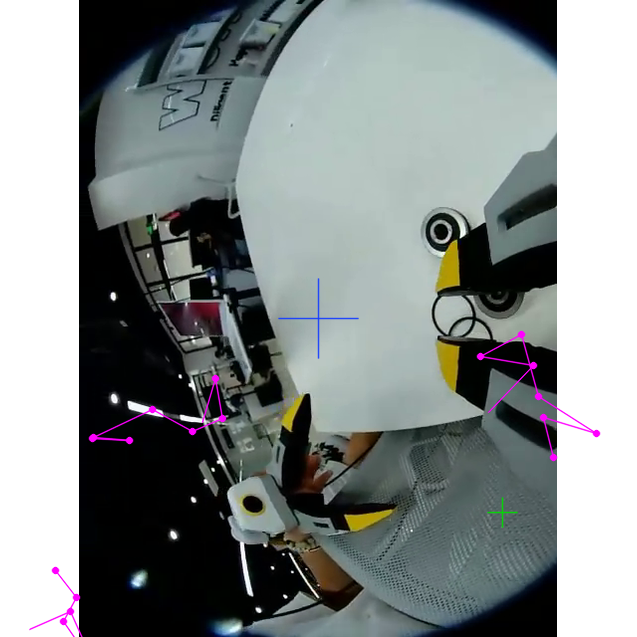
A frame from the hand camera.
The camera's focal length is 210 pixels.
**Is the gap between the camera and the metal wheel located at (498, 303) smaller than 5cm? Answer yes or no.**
no

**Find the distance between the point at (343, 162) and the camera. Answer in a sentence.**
The point at (343, 162) appears at a camera distance of 22.5cm.

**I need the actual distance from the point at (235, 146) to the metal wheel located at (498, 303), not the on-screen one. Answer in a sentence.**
The Euclidean distance from the point at (235, 146) to the metal wheel located at (498, 303) measures 185.8cm.

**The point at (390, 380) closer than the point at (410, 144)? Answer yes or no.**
no

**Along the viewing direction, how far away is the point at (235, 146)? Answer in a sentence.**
The range from the camera to the point at (235, 146) is 111.6cm.

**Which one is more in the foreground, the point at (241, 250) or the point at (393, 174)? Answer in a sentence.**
Of the point at (241, 250) and the point at (393, 174), the lower depth value goes to the point at (393, 174).

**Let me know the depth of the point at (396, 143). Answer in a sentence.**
The distance from the camera to the point at (396, 143) is 15.7cm.

